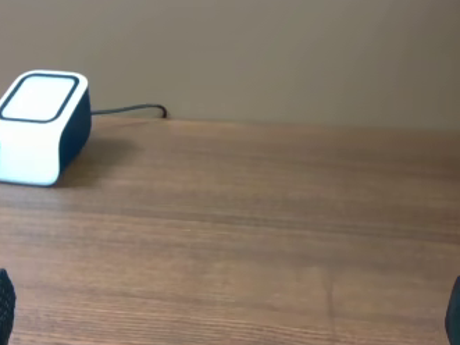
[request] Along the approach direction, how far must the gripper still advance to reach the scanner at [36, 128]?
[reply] roughly 13.6in
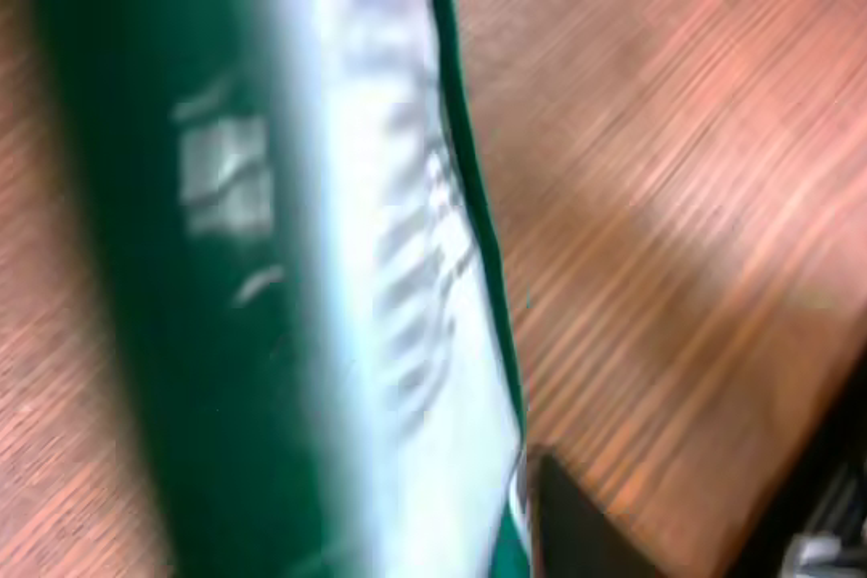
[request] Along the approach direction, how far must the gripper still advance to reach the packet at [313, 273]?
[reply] roughly 2.7in
